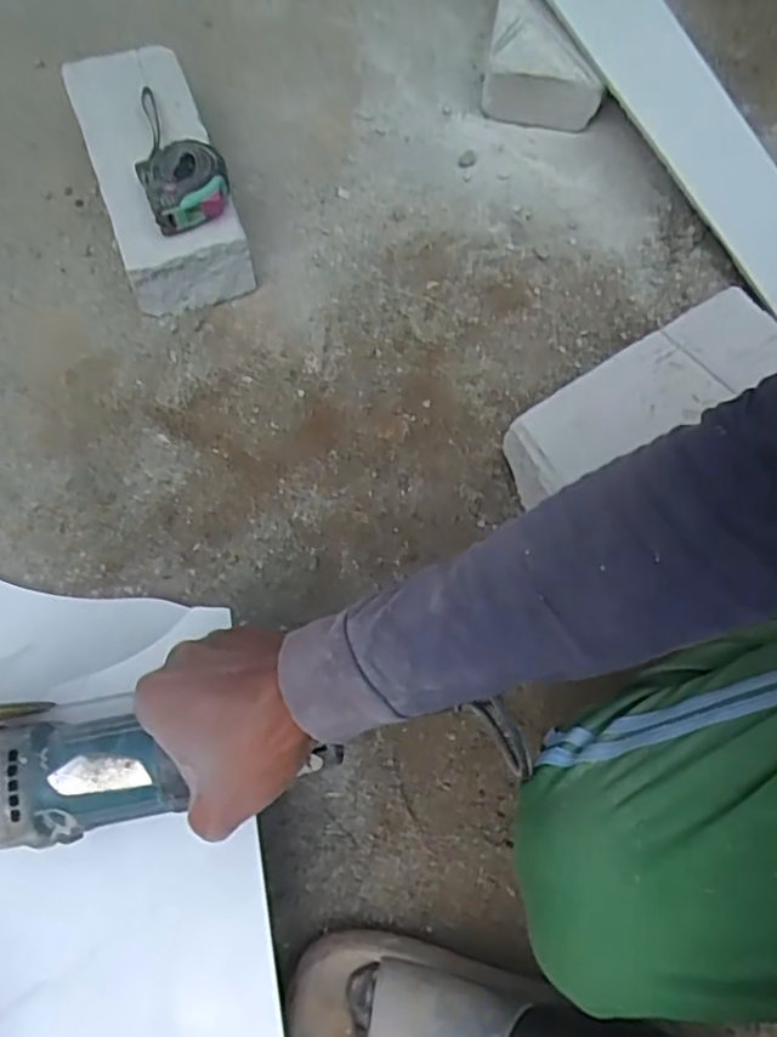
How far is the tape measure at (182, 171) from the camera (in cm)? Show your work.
Endpoints: (144, 86), (202, 226)
Physical size ~ 13.5 cm
Apparent size = sqrt((202 - 144)**2 + (226 - 86)**2) = 152 px
Focal length ~ 710 px
Depth = focal length * physical size / apparent size = 710 * 13.5 / 152 = 63.1 cm
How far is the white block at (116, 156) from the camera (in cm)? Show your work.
Endpoints: (119, 52), (202, 309)
Physical size ~ 26.0 cm
Apparent size = sqrt((202 - 119)**2 + (309 - 52)**2) = 270 px
Depth = focal length * physical size / apparent size = 710 * 26.0 / 270 = 68.4 cm
